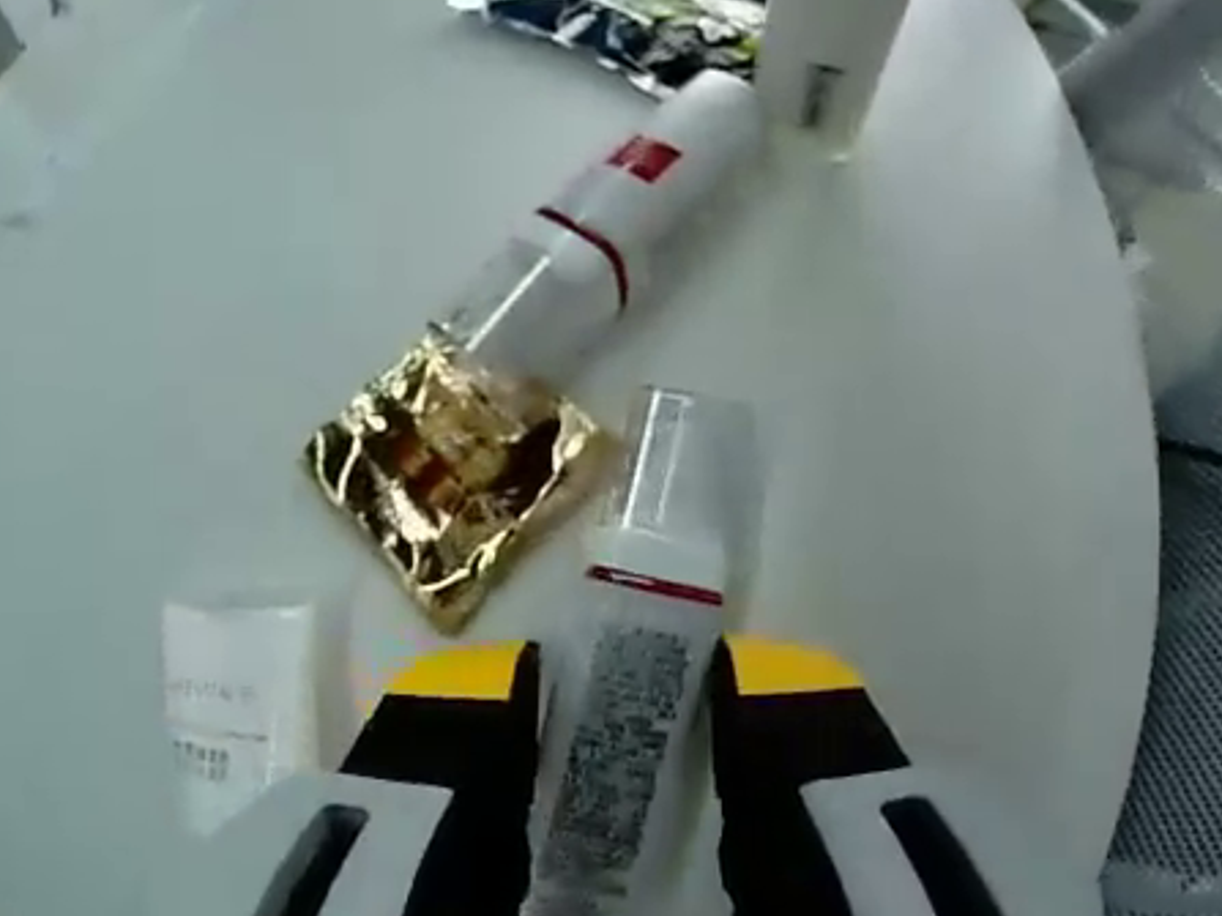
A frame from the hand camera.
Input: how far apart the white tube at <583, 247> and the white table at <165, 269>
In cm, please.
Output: approximately 17.1 cm
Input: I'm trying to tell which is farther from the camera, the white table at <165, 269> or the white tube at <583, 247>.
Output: the white table
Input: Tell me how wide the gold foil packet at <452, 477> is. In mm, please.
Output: approximately 58 mm
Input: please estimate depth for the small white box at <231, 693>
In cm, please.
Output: approximately 10.5 cm
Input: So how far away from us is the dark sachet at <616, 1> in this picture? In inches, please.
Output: approximately 8.5 in
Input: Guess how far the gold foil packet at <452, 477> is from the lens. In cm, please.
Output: approximately 13.8 cm
